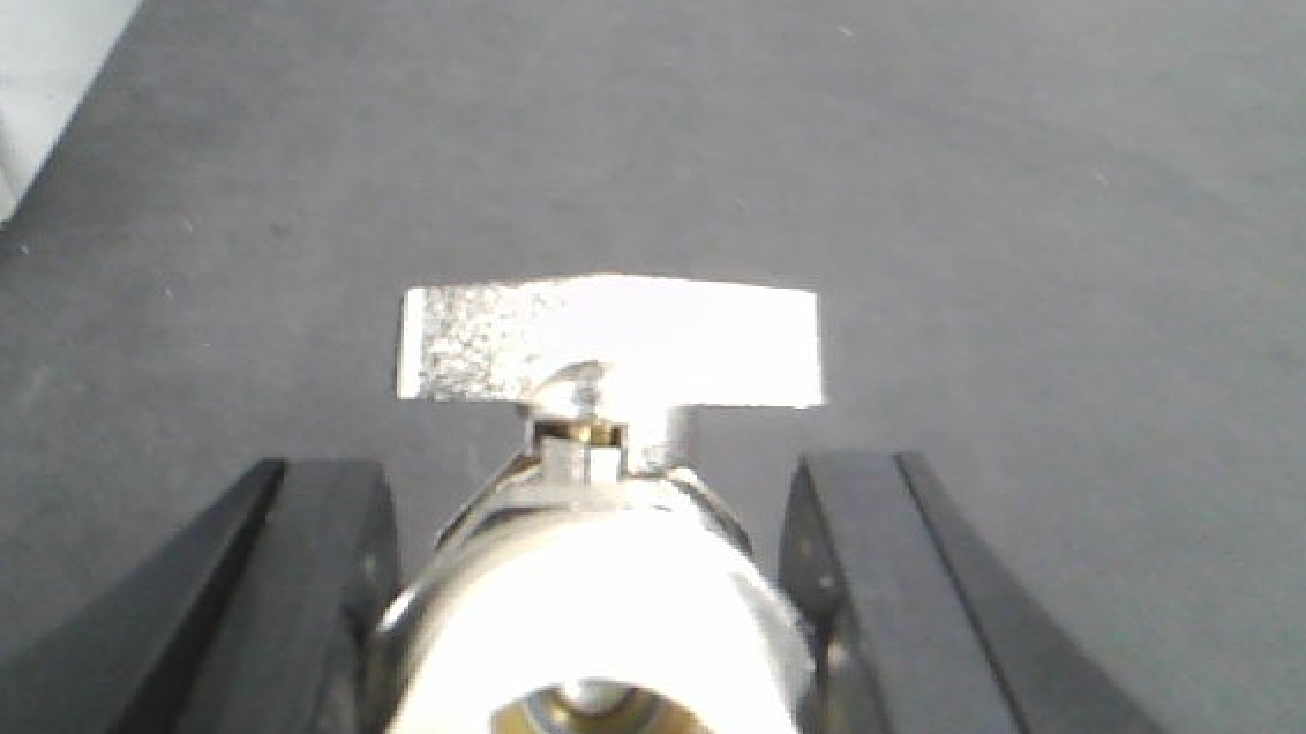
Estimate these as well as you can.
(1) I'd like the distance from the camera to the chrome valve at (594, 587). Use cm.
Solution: Looks like 9.5 centimeters.
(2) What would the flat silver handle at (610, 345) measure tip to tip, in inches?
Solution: Looks like 1.9 inches.
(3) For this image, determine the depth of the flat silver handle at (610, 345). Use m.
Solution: 0.122 meters from the camera.
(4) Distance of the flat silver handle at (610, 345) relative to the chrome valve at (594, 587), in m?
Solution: roughly 0.032 meters
